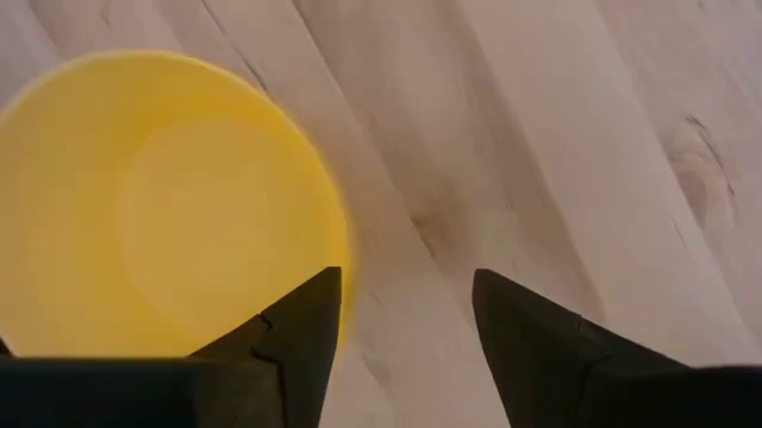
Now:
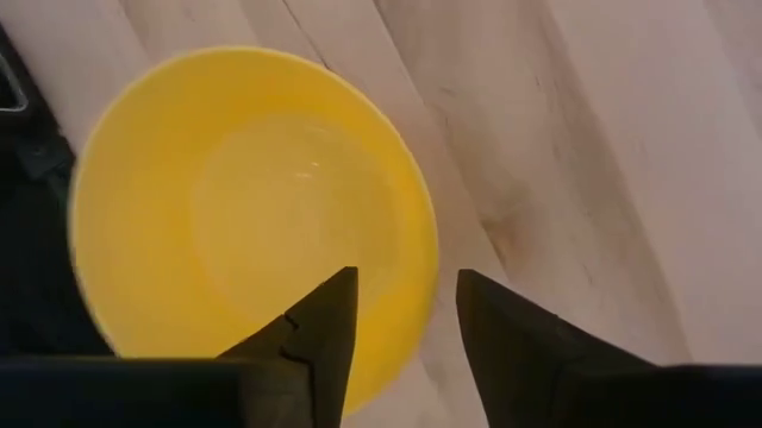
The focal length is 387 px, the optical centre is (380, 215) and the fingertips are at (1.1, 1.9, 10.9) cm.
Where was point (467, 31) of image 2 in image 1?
[387, 33]
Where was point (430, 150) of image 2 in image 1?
[358, 150]
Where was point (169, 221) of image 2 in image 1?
[87, 231]
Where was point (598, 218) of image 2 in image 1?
[522, 212]
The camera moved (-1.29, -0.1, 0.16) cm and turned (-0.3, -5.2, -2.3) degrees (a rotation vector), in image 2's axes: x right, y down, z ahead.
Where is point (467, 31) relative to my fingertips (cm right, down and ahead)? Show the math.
Same point in image 1: (387, 33)
Lens distortion: small
With the camera's turn undone = (387, 33) rotated by (0.3, 5.2, 2.3) degrees = (430, 30)
Disparity in x = 430 − 467 = -37 px
Pixels from centre = 430 − 380 = 50 px
Depth = (focal length × move right − pixels from centre × move ahead) / disparity = (387 × (-1.29) − 50 × 0.16) / (-37) = (-499.23 − 8) / (-37) = -507.23 / (-37) = 13.7 cm
Right of the camera = (x − centre x) × depth / focal length = (467 − 380) × 13.7 / 387 = 3.1 cm
Down from the camera = (y − centre y) × depth / focal length = (31 − 215) × 13.7 / 387 = -6.5 cm
Offset = (right, down, depth) − fingertips = (3.1, -6.5, 13.7) − (1.1, 1.9, 10.9) = (2.0, -8.4, 2.8) cm
Between the fingers? no
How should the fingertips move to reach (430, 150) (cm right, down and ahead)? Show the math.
Same point in image 1: (358, 150)
Lens distortion: small
With the camera's turn undone = (358, 150) rotated by (0.3, 5.2, 2.3) degrees = (396, 148)
Disparity in x = 396 − 430 = -34 px
Pixels from centre = 396 − 380 = 16 px
Depth = (focal length × move right − pixels from centre × move ahead) / disparity = (387 × (-1.29) − 16 × 0.16) / (-34) = (-499.23 − 2.56) / (-34) = -501.79 / (-34) = 14.8 cm
Right of the camera = (x − centre x) × depth / focal length = (430 − 380) × 14.8 / 387 = 1.9 cm
Down from the camera = (y − centre y) × depth / focal length = (150 − 215) × 14.8 / 387 = -2.5 cm
Offset = (right, down, depth) − fingertips = (1.9, -2.5, 14.8) − (1.1, 1.9, 10.9) = (0.8, -4.4, 3.9) cm
Between the fingers? no
